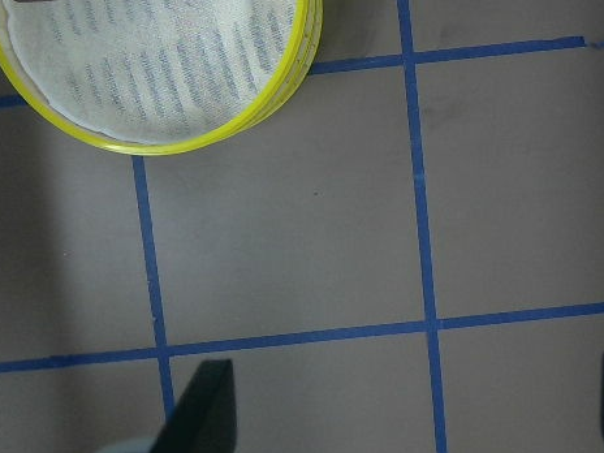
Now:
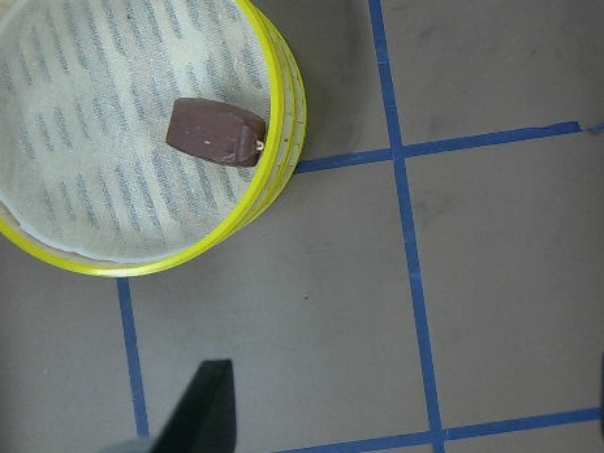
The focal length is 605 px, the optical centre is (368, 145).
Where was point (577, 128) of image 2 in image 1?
[582, 42]
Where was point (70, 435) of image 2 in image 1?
[88, 313]
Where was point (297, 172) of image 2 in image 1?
[310, 73]
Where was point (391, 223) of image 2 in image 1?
[398, 126]
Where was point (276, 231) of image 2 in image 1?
[289, 129]
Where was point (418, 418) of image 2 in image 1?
[415, 308]
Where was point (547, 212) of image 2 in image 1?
[547, 122]
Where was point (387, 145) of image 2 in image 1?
[398, 50]
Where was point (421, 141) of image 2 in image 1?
[431, 48]
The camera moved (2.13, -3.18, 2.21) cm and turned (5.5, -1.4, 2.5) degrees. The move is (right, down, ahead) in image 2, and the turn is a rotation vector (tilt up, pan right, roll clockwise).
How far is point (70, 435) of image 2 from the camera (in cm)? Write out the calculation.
Match in image 1: (88, 313)
Lens distortion: small
With the camera's turn undone = (88, 313) rotated by (-5.5, 1.4, -2.5) degrees = (106, 387)
Shift in y = 387 − 435 = -48 px
Pixels from centre = 387 − 145 = 242 px
Depth = (focal length × move down − pixels from centre × move ahead) / shift = (605 × (-3.18) − 242 × 2.21) / (-48) = (-1923.9 − 534.82) / (-48) = -2458.72 / (-48) = 51.2 cm
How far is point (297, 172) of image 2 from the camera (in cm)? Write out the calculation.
Match in image 1: (310, 73)
Lens distortion: small
With the camera's turn undone = (310, 73) rotated by (-5.5, 1.4, -2.5) degrees = (323, 134)
Shift in y = 134 − 172 = -38 px
Pixels from centre = 134 − 145 = -11 px
Depth = (focal length × move down − pixels from centre × move ahead) / shift = (605 × (-3.18) − (-11) × 2.21) / (-38) = (-1923.9 − (-24.31)) / (-38) = -1899.59 / (-38) = 50.0 cm
